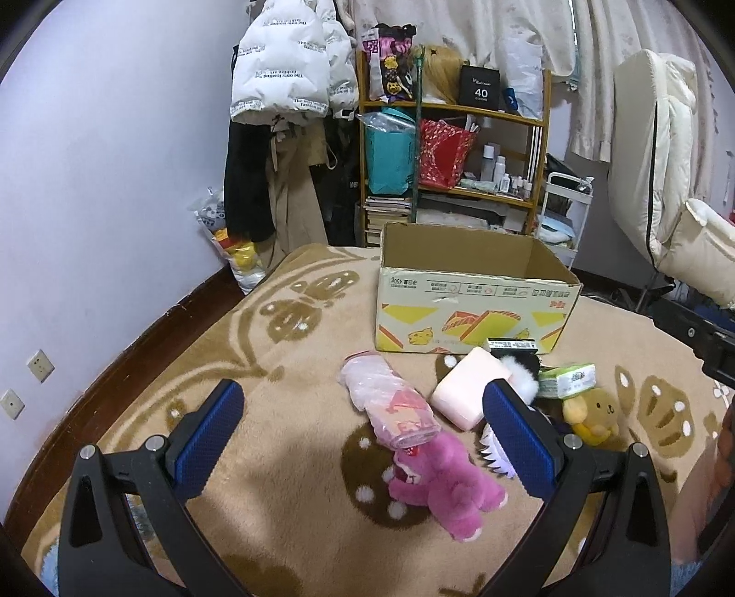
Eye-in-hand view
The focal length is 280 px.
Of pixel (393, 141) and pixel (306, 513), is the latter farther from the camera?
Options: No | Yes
No

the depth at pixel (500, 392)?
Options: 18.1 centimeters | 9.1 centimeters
9.1 centimeters

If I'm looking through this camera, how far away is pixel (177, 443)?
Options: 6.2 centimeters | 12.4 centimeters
6.2 centimeters

